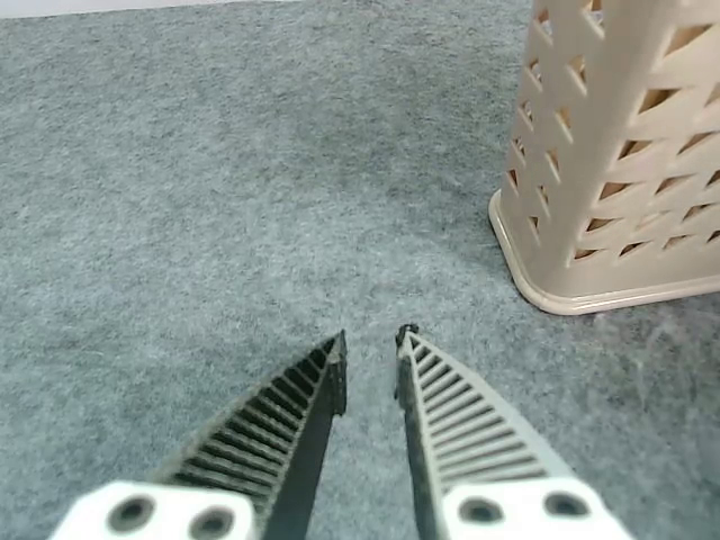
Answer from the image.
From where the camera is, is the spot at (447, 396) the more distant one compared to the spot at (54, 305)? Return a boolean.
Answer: false
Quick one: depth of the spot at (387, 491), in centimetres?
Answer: 16.5 centimetres
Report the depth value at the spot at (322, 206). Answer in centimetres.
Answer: 24.6 centimetres
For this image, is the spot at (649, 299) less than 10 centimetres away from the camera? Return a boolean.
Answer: false
